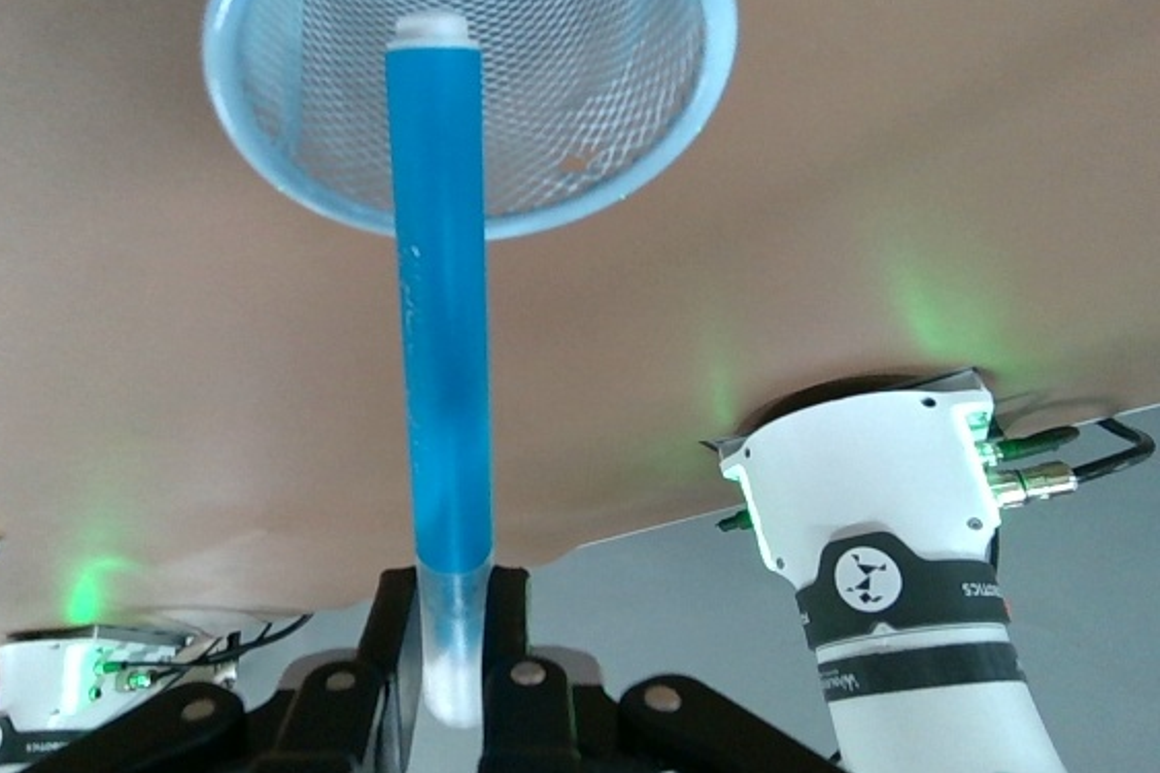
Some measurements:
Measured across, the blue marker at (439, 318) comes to 0.015 m.
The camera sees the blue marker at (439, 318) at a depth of 0.133 m.
